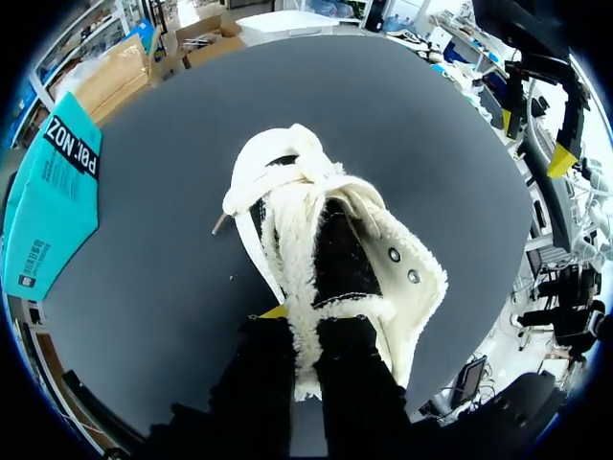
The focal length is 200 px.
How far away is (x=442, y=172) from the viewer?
0.241 meters

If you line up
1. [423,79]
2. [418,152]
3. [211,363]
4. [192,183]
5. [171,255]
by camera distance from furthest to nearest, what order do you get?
[423,79] > [418,152] > [192,183] > [171,255] > [211,363]

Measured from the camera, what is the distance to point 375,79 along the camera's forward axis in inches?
11.56

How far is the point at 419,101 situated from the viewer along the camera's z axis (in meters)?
0.291

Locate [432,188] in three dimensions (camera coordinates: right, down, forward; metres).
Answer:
(0.165, -0.049, 0.230)

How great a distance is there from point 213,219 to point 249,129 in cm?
12.1

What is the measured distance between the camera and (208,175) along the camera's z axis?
0.665 ft

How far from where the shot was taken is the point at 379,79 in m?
0.296

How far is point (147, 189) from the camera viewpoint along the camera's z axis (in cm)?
19.0

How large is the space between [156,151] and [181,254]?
155mm

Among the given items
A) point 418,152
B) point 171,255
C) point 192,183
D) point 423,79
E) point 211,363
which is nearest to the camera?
point 211,363

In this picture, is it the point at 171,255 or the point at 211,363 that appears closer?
the point at 211,363

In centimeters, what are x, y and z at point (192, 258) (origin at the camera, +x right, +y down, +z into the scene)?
(-11.6, 3.3, 17.6)

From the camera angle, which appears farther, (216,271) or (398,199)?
(398,199)

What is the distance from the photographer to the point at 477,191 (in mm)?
244

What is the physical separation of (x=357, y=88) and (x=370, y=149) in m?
0.137

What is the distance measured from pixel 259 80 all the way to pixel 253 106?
7.2 cm

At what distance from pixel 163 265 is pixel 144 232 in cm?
5.0

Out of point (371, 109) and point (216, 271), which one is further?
point (371, 109)

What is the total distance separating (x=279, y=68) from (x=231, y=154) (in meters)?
0.207

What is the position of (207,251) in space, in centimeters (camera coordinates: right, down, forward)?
(-9.9, 2.6, 18.0)

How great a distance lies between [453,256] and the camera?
0.206 m

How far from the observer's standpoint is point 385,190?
21.9cm
